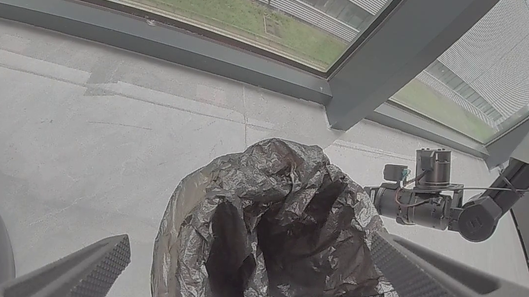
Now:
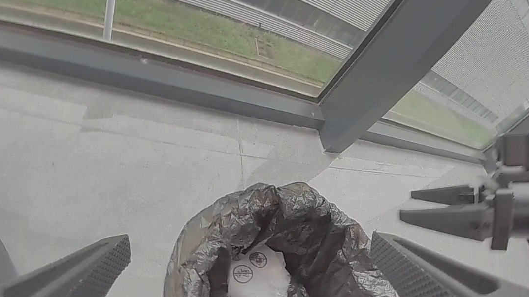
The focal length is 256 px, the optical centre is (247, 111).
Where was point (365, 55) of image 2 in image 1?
[374, 37]
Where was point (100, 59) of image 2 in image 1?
[106, 22]
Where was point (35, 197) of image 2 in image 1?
[32, 155]
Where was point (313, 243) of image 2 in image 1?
[314, 211]
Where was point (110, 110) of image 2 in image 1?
[113, 73]
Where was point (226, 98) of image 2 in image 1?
[231, 69]
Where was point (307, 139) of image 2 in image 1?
[313, 113]
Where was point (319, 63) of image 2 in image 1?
[327, 44]
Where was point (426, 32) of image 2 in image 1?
[438, 15]
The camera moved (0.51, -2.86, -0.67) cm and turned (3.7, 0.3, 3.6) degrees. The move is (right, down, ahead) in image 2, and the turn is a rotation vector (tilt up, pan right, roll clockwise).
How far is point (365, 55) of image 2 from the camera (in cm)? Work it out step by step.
Same point in image 1: (374, 37)
Lens distortion: too large to triangulate
Depth: about 63.7 cm
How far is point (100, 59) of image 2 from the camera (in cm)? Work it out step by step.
Same point in image 1: (106, 22)
Lens distortion: too large to triangulate
Depth: about 53.3 cm
